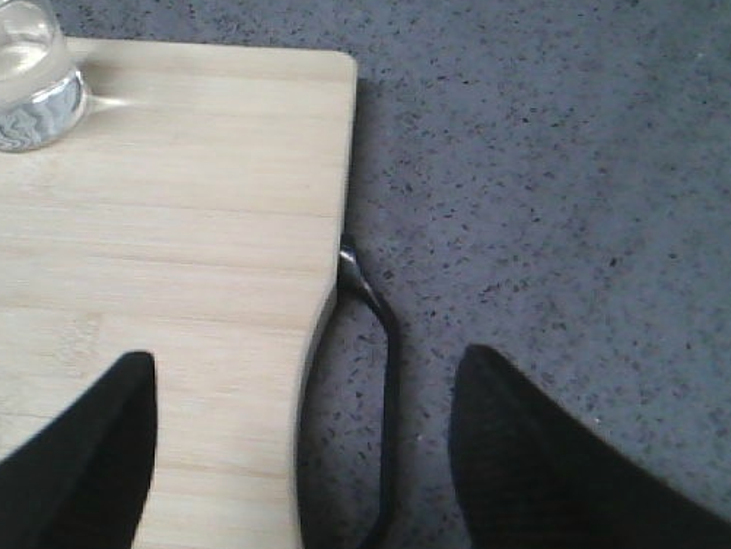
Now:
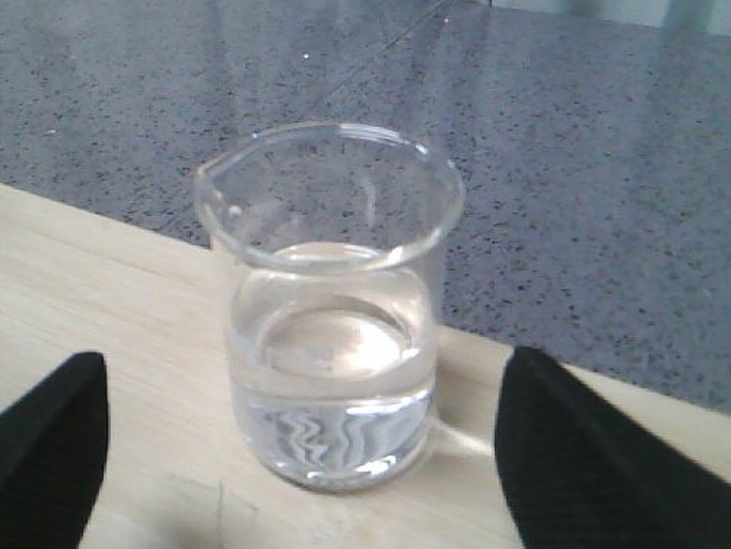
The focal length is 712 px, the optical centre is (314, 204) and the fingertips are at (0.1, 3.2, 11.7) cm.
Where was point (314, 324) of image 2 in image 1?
out of view
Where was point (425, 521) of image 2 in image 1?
[88, 147]
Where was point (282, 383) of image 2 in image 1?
out of view
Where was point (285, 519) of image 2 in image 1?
[7, 169]
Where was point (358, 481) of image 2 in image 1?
[46, 139]
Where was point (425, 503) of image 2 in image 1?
[87, 138]
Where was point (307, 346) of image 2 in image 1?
out of view
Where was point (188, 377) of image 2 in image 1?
out of view
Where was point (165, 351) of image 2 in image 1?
out of view
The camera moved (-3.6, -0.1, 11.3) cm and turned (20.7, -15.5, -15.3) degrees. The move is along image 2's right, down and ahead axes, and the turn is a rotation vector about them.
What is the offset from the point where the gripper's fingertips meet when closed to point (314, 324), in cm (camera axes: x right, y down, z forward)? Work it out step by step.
In image 1: out of view, so can't triangulate
Depth by eye ≈ 15.9 cm
Right of the camera = (x − centre x) × depth ÷ focal length = (314 − 314) × 15.9 ÷ 712 = 0.0 cm
Down from the camera = (y − centre y) × depth ÷ focal length = (324 − 204) × 15.9 ÷ 712 = 2.7 cm
From the fingertips = (right, down, depth) − fingertips = (0.0, 2.7, 15.9) − (0.1, 3.2, 11.7) = (-0.1, -0.5, 4.2) cm
If I closed now, would that point be between the fingertips? no
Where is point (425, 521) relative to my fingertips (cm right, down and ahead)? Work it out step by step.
In image 1: (88, 147)
Lens distortion: small
Without the rotation = (88, 147) rotated by (-20.7, 15.5, 15.3) degrees = (272, 373)
Disparity in x = 272 − 425 = -153 px
Pixels from centre = 272 − 314 = -42 px
Depth = (focal length × move right − pixels from centre × move ahead) ÷ disparity = (712 × (-3.6) − (-42) × 11.3) ÷ (-153) = (-2563.2 − (-474.6)) ÷ (-153) = -2088.6 ÷ (-153) = 13.7 cm
Right of the camera = (x − centre x) × depth ÷ focal length = (425 − 314) × 13.7 ÷ 712 = 2.1 cm
Down from the camera = (y − centre y) × depth ÷ focal length = (521 − 204) × 13.7 ÷ 712 = 6.1 cm
From the fingertips = (right, down, depth) − fingertips = (2.1, 6.1, 13.7) − (0.1, 3.2, 11.7) = (2.0, 2.9, 2.0) cm
If I closed now, would that point be between the fingertips? no
